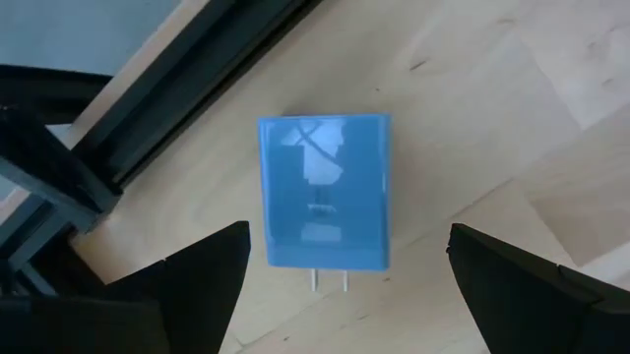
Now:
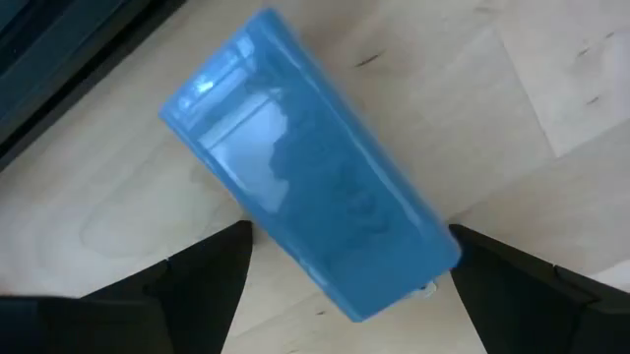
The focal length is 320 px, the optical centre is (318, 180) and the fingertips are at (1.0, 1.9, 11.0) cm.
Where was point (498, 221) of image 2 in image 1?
[535, 191]
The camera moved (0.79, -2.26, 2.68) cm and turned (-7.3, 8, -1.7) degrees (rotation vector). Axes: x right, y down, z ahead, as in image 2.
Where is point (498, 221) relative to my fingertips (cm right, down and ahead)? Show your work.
Match in image 1: (535, 191)
Lens distortion: small
Corrected for the turn = (535, 191) rotated by (7.3, -8, 1.7) degrees = (476, 156)
Parallax in y = 156 - 221 = -65 px
Pixels from centre = 156 - 180 = -24 px
Depth = (focal length · move down - pixels from centre · move ahead) / parallax = (320 · (-2.26) - (-24) · 2.68) / (-65) = (-723.2 - (-64.32)) / (-65) = -658.88 / (-65) = 10.1 cm
Right of the camera = (x - centre x) · depth / focal length = (498 - 318) · 10.1 / 320 = 5.7 cm
Down from the camera = (y - centre y) · depth / focal length = (221 - 180) · 10.1 / 320 = 1.3 cm
Offset = (right, down, depth) - fingertips = (5.7, 1.3, 10.1) - (1.0, 1.9, 11.0) = (4.7, -0.6, -0.9) cm
Between the fingers? maybe
